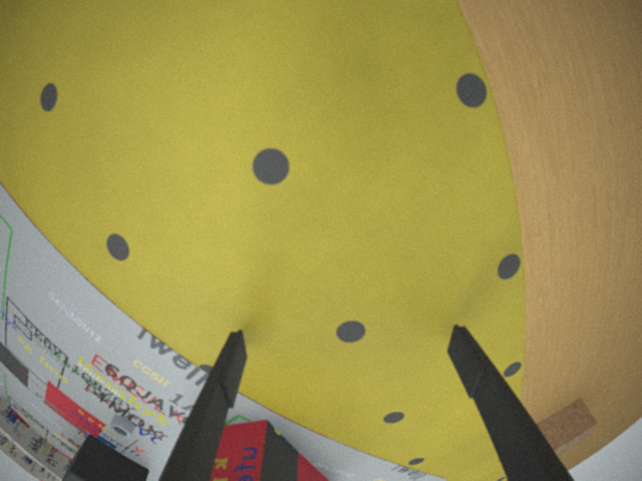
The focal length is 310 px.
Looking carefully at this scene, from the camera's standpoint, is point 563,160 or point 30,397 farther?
point 563,160

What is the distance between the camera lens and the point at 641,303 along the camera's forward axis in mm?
1100

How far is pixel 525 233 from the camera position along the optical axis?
0.91 m

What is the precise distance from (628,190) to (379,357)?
1.54 meters

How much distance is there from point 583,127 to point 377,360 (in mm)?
1213

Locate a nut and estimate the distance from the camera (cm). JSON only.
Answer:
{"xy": [123, 424], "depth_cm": 11.8}

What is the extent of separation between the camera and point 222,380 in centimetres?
7.0

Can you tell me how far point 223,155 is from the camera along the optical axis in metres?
0.07

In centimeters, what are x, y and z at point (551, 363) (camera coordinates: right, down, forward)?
(121.5, 64.9, 120.0)

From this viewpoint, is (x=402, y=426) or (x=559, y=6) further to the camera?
(x=559, y=6)

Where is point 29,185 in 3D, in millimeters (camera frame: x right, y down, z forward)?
(-107, -20, 74)

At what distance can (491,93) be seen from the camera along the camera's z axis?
0.225 feet

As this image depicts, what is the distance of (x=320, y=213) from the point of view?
0.08 m

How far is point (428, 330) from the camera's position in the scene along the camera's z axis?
98 millimetres

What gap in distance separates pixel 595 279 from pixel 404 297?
155.1cm

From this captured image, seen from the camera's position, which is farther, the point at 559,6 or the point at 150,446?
the point at 559,6

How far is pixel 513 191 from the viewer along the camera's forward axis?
3.11 inches

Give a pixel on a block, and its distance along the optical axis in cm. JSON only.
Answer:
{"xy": [102, 464], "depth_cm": 12.7}

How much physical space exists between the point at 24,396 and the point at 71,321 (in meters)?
0.15
